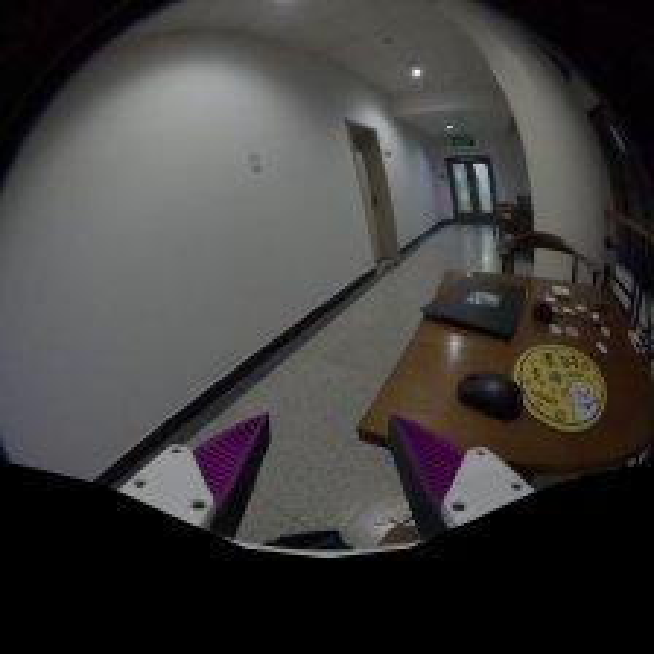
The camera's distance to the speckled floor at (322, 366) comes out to 1.83 meters.
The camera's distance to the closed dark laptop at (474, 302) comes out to 0.57 meters.
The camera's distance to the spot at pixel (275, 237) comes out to 1.92 meters.
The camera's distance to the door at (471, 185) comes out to 5.35 meters.
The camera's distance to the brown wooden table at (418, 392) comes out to 0.38 meters.
